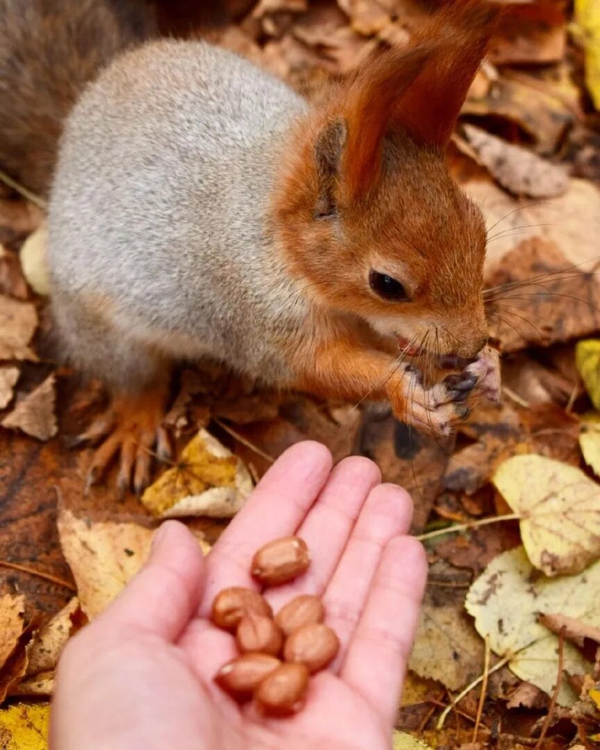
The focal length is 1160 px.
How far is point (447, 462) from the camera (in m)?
0.457
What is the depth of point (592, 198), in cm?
53.2
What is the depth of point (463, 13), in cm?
34.5
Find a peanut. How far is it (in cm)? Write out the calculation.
Position in the image: (245, 674)
Opposite edges: (219, 687), (278, 658)
Size in the image = √((278 - 219)² + (687 - 658)²) = 66 px
True size ≈ 1.8 cm
Depth = focal length · true size / size in the image = 1160 · 1.8 / 66 = 31.6 cm
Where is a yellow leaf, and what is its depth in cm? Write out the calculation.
Position in the image: (521, 611)
Opposite edges: (494, 560), (576, 698)
Size in the image = √((576 - 494)² + (698 - 560)²) = 161 px
True size ≈ 5.7 cm
Depth = focal length · true size / size in the image = 1160 · 5.7 / 161 = 41.1 cm
